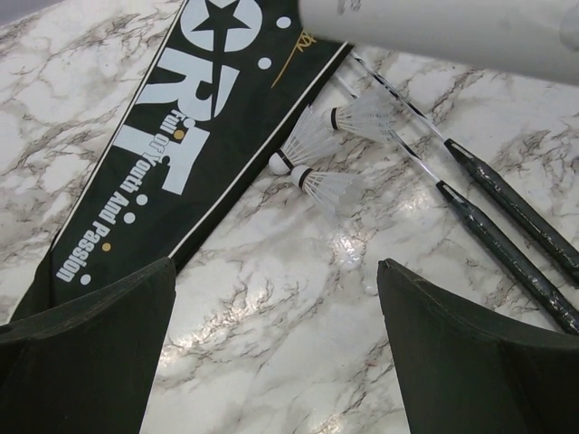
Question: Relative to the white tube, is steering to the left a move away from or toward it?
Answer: Away from.

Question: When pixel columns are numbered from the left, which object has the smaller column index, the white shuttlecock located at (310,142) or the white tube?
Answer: The white shuttlecock.

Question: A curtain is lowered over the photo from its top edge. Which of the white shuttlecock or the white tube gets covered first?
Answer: The white tube.

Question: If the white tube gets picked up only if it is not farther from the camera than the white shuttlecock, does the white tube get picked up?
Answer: Yes.

